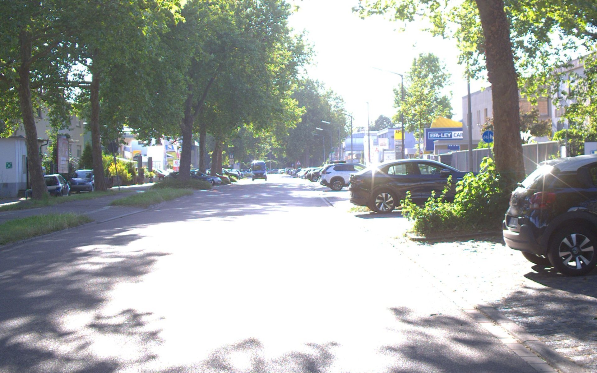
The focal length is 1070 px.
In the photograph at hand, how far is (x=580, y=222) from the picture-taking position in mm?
13263

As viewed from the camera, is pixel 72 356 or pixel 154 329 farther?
pixel 154 329

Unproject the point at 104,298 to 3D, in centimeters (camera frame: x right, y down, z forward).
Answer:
(-212, 127, 1180)

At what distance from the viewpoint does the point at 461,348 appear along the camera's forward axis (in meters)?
8.62

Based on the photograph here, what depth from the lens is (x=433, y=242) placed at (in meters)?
19.4

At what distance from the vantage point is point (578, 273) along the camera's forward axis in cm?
1312

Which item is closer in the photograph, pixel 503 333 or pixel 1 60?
pixel 503 333

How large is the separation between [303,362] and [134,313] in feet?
9.97

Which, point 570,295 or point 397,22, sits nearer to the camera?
point 570,295

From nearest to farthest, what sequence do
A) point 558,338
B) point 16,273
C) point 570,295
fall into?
1. point 558,338
2. point 570,295
3. point 16,273

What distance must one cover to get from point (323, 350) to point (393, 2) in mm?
17703

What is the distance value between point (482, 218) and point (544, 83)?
114 feet

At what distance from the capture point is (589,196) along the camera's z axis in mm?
13099

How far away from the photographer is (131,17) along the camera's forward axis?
116 feet

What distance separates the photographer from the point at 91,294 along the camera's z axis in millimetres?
12189

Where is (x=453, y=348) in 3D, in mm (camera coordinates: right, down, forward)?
(1272, 1333, 8630)

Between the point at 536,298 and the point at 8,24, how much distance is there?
3229 centimetres

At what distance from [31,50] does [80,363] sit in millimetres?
38260

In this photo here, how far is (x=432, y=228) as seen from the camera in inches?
795

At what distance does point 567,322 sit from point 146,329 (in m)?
3.80

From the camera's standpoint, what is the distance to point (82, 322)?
9915 millimetres

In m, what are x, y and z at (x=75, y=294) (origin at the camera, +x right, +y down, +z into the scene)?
(-2.52, 1.27, 12.18)

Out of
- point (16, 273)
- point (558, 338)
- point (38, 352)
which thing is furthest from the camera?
point (16, 273)
